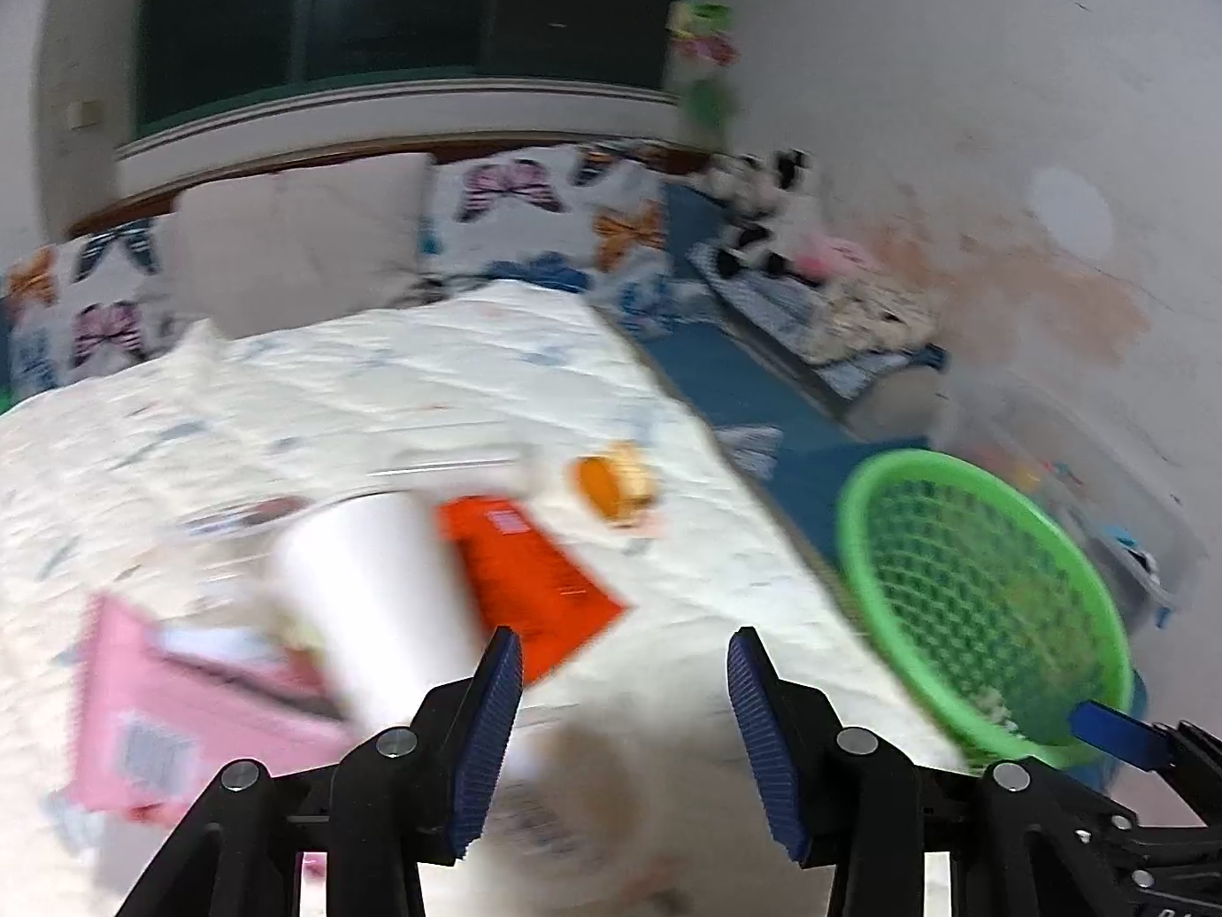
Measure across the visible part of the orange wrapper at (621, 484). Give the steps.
True span ~ 4.2 cm
Opposite edges: (586, 504), (651, 469)
Span in pixels = sqrt((651 - 586)**2 + (504 - 469)**2) = 74 px
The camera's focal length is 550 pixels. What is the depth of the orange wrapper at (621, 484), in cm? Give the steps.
Distance = focal length * true span / span in pixels = 550 * 4.2 / 74 = 31.2 cm
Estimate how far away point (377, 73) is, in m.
1.29
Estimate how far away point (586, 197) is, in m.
1.04
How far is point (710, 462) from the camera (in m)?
0.36
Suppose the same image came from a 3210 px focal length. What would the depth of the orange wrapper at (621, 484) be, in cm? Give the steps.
Distance = focal length * true span / span in pixels = 3210 * 4.2 / 74 = 182.2 cm
